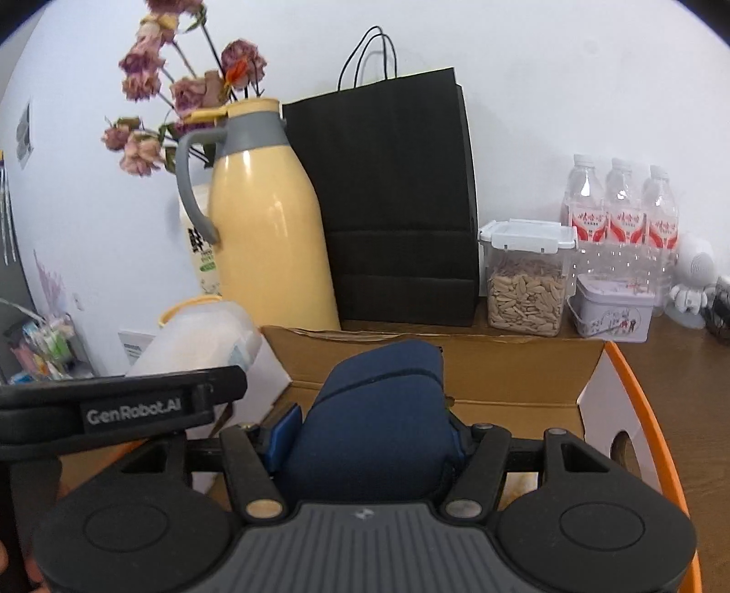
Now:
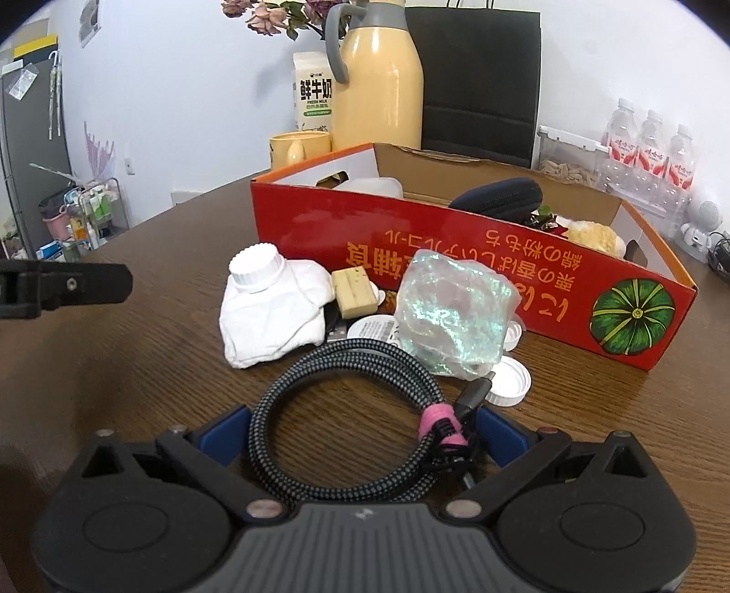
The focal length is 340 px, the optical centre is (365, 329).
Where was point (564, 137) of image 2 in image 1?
[513, 240]
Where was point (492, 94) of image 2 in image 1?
[412, 201]
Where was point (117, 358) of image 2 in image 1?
out of view
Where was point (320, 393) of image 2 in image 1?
out of view
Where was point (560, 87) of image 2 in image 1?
[499, 161]
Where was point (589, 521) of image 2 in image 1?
on the gripper
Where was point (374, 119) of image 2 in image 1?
[263, 284]
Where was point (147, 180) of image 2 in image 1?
[95, 318]
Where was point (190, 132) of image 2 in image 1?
[121, 270]
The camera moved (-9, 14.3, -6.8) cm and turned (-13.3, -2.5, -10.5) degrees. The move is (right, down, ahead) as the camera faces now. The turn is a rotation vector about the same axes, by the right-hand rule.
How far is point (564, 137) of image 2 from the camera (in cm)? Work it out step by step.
In image 1: (513, 240)
Lens distortion: too large to triangulate
Estimated depth ≈ 37.6 cm
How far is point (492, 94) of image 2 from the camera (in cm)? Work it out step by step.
In image 1: (412, 201)
Lens distortion: too large to triangulate
Estimated depth ≈ 41.2 cm
